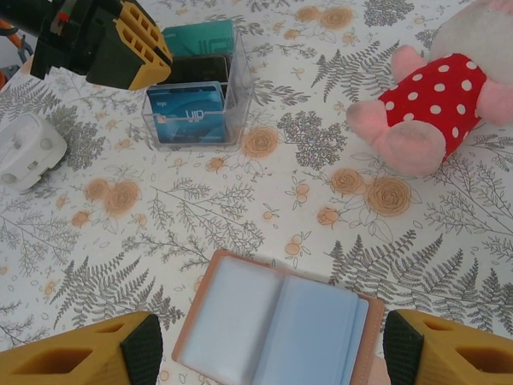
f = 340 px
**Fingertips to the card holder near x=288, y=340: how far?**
18.8 cm.

